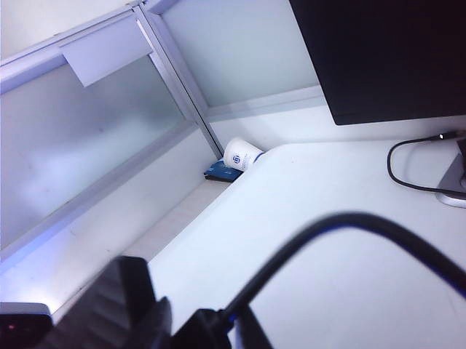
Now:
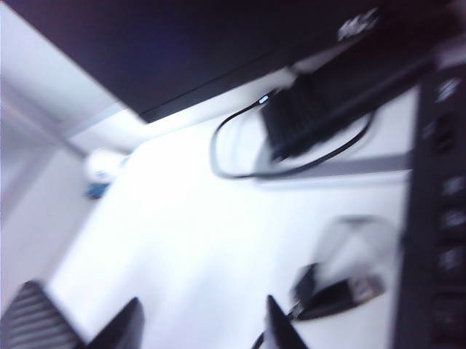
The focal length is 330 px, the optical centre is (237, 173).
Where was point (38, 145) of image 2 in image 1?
[186, 120]
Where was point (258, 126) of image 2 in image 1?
[435, 156]
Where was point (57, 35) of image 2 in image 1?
[319, 37]
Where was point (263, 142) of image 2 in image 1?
[444, 169]
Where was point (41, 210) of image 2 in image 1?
[171, 173]
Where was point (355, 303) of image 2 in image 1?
out of view
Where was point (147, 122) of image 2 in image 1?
[336, 124]
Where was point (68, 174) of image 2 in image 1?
[198, 151]
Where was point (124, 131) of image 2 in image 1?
[271, 130]
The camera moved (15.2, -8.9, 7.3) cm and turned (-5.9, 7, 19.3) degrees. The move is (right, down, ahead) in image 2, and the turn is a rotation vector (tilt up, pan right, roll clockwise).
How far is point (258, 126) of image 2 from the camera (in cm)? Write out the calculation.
Match in image 1: (435, 156)
Lens distortion: small
Corrected for the turn = (435, 156) rotated by (5.9, -7, -19.3) degrees = (366, 69)
Shift in x = 366 - 258 = 108 px
Pixels from centre = 366 - 237 = 129 px
Depth = (focal length * move right - pixels from centre * move ahead) / shift = (330 * 15.2 - 129 * 7.3) / 108 = (5016 - 941.7) / 108 = 4074.3 / 108 = 37.7 cm
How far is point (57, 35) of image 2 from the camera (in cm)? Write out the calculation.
Match in image 1: (319, 37)
Lens distortion: small
Corrected for the turn = (319, 37) rotated by (5.9, -7, -19.3) degrees = (224, -16)
Shift in x = 224 - 57 = 167 px
Pixels from centre = 224 - 237 = -13 px
Depth = (focal length * move right - pixels from centre * move ahead) / shift = (330 * 15.2 - (-13) * 7.3) / 167 = (5016 - (-94.9)) / 167 = 5110.9 / 167 = 30.6 cm
